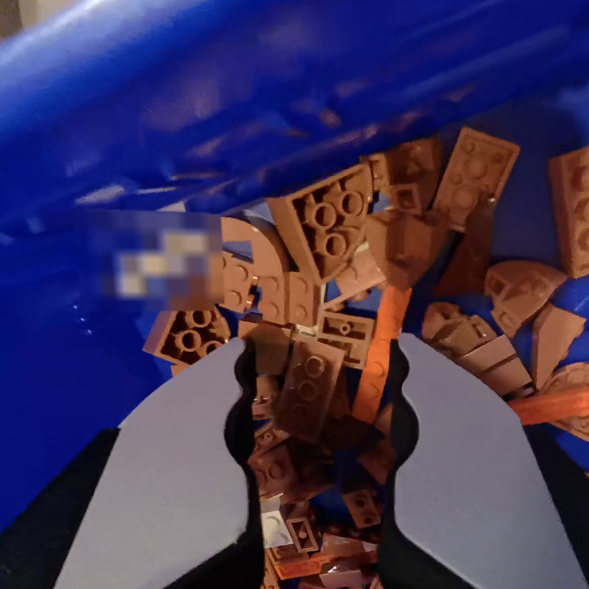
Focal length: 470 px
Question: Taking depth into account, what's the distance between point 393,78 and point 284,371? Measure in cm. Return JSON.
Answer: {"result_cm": 10}

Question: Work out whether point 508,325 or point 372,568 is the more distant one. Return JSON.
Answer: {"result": "point 372,568"}

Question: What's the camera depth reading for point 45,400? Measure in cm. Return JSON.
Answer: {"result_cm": 12}

